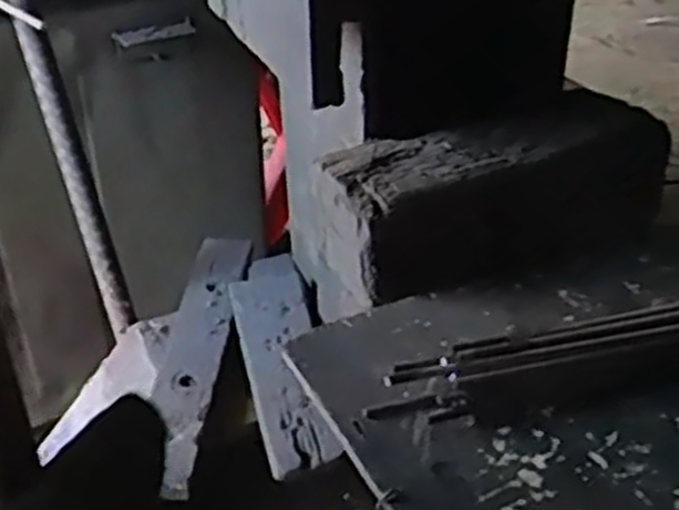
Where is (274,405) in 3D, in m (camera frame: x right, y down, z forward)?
(-0.048, 0.111, 0.644)

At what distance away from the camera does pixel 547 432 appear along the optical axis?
448 millimetres

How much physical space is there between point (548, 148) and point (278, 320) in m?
0.272

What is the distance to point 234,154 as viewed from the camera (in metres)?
0.874

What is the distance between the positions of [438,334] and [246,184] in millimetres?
422

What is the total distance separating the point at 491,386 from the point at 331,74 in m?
0.180

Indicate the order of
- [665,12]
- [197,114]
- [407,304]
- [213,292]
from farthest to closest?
[665,12], [197,114], [213,292], [407,304]

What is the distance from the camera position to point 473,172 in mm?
536

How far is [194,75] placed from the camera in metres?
0.852

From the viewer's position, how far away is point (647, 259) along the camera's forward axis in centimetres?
57.9

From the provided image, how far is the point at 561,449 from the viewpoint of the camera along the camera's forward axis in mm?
439

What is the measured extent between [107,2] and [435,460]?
531 millimetres

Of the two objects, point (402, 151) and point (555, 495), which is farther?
point (402, 151)

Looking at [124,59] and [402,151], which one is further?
[124,59]

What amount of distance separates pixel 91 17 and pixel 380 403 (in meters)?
0.486

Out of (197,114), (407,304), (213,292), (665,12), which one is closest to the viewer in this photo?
(407,304)

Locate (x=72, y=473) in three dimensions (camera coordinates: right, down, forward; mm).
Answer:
(-65, 54, 215)

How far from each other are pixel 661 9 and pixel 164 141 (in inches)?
61.62

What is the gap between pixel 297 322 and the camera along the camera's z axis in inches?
27.90

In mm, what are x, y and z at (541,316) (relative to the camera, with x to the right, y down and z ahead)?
(123, 37, 526)

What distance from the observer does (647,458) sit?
1.437 ft

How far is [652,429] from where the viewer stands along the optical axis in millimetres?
457

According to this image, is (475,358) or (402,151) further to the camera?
(402,151)
